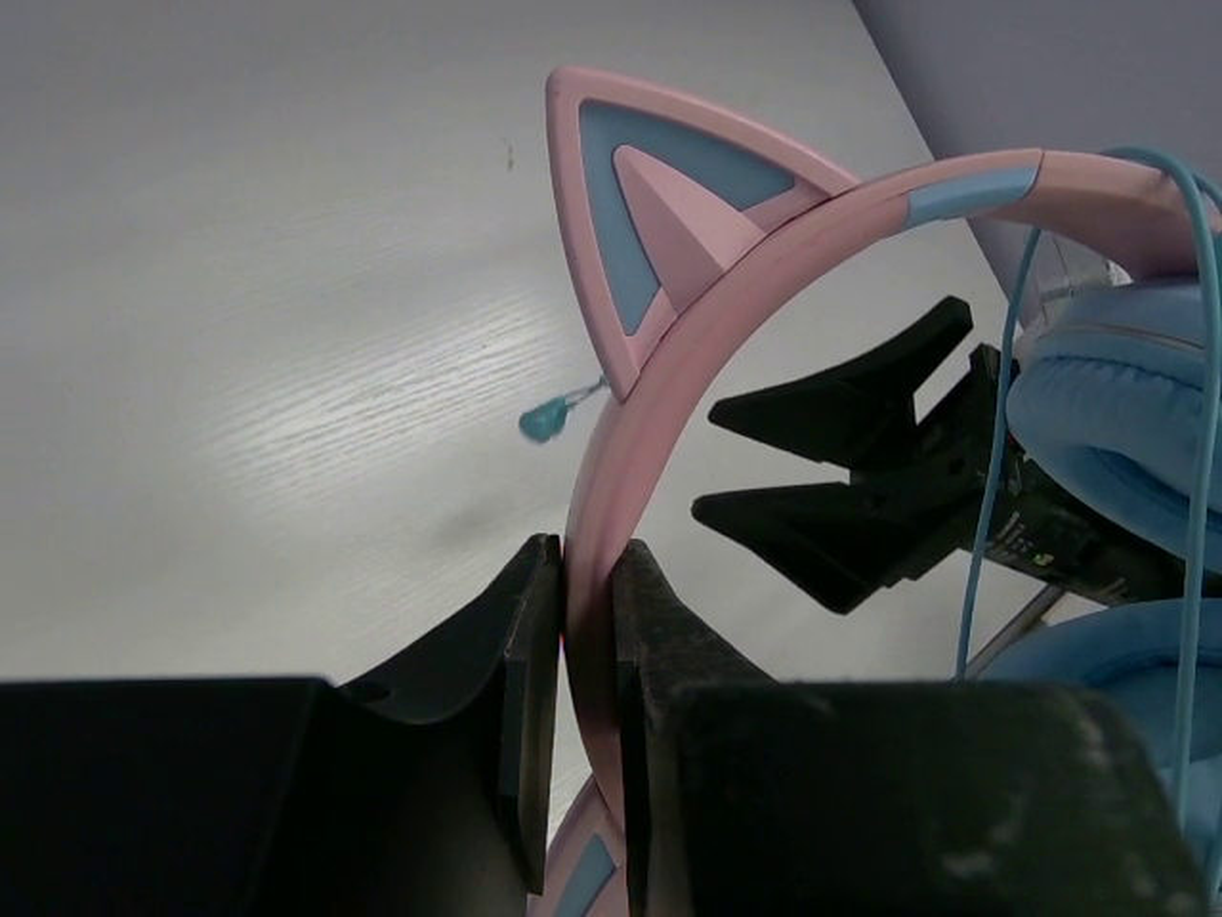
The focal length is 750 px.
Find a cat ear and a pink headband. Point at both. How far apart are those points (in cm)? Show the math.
Cat ear: at (673, 186), depth ≈ 12.0 cm
Pink headband: at (728, 258), depth ≈ 12.2 cm
Difference in the image plane ≈ 1.5 cm
Depth difference = 12.2 - 12.0 = 0.2 cm
Straight-line distance = sqrt(difference in the image plane^2 + depth difference^2) = sqrt(1.5^2 + 0.2^2) = 1.5 cm
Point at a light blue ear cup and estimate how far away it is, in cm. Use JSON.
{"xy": [1104, 400], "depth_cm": 13.9}
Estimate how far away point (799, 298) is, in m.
0.623
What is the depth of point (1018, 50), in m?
0.673
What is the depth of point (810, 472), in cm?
58.6
